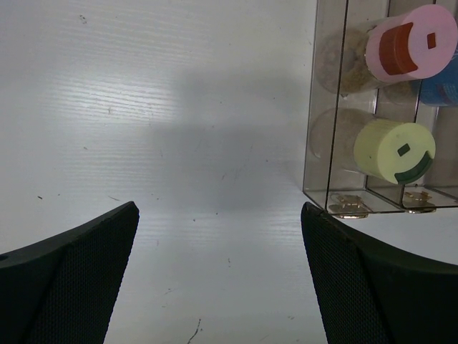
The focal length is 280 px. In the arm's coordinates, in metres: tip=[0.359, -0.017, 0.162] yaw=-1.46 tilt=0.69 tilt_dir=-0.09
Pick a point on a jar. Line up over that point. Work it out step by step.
Jar: at (411, 46)
Spot straight below the gripper: (200, 161)
Error right in the image ≈ 0.136 m
Error up in the image ≈ 0.093 m
Image right, in the arm's axes = (cos(yaw), sin(yaw)) = (cos(-1.46), sin(-1.46)) = (0.111, -0.994)
Image up, in the arm's axes = (-sin(yaw), cos(yaw)) = (0.994, 0.111)
Move = error right × image right + error up × image up = 0.136 × (0.111, -0.994) + 0.093 × (0.994, 0.111) = (0.108, -0.125) m
New position = tip + move = (0.359, -0.017) + (0.108, -0.125) = (0.467, -0.142) m
Distance to move = √(0.108² + (-0.125)²) = 0.165 m
Lined up already (within 0.02 m)? 0.165 ≥ 0.02, so no
